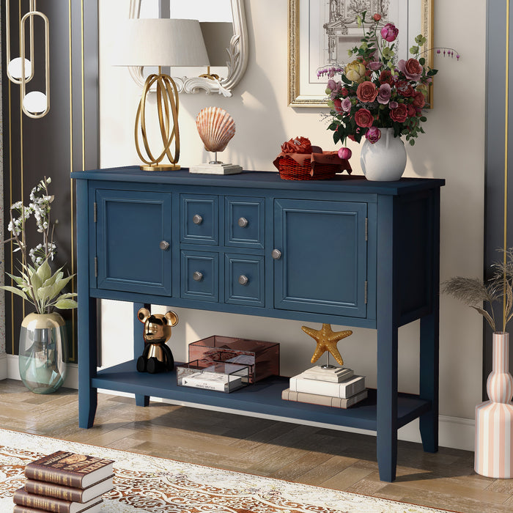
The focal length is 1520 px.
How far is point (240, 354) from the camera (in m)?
6.37
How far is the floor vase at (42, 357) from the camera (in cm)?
716.7
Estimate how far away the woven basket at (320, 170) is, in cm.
556.3
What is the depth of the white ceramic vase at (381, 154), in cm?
543.1
